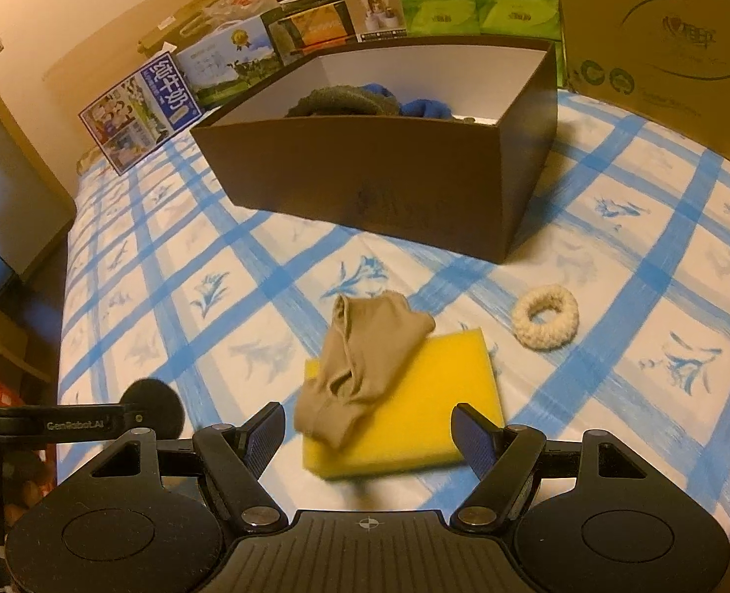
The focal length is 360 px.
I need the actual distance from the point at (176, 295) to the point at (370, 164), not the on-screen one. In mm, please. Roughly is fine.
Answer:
~246 millimetres.
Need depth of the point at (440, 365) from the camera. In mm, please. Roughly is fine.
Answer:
~197 millimetres.
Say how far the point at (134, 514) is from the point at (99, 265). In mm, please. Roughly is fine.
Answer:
~584 millimetres.
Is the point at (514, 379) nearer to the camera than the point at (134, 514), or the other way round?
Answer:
The point at (134, 514).
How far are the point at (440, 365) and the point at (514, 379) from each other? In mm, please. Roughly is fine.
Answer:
~55 millimetres.
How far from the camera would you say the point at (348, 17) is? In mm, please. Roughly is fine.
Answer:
~614 millimetres.
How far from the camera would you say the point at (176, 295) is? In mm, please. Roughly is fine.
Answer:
~360 millimetres.
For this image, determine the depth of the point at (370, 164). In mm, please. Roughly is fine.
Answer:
~263 millimetres.
